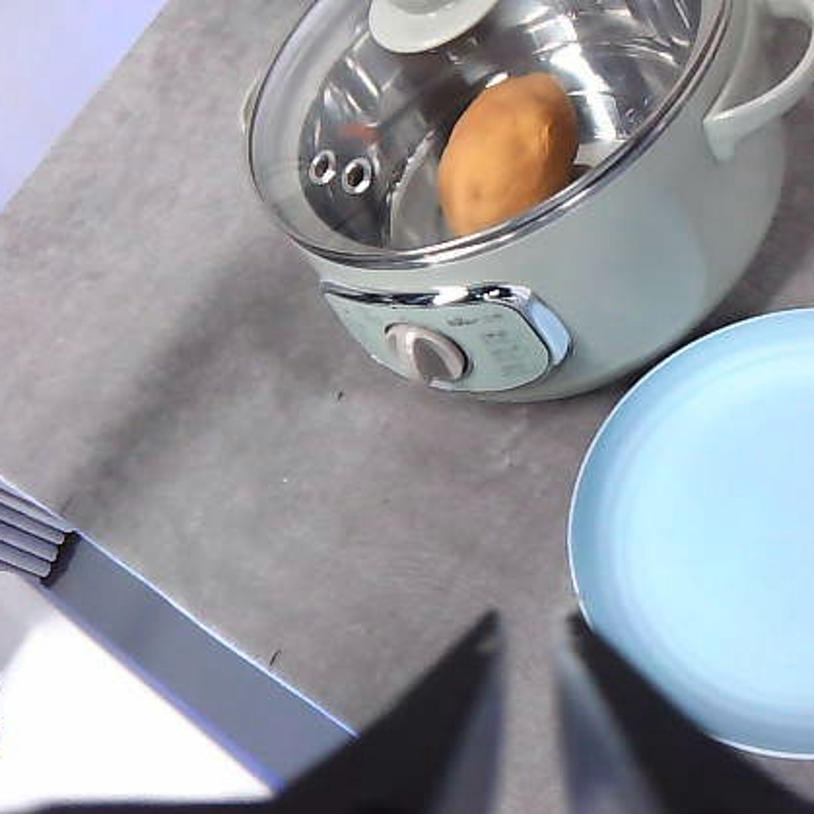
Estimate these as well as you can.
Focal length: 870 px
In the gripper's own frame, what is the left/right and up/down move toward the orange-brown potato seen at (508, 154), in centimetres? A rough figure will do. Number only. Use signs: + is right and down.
(-1, -6)

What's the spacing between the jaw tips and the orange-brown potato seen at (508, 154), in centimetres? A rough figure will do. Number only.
33

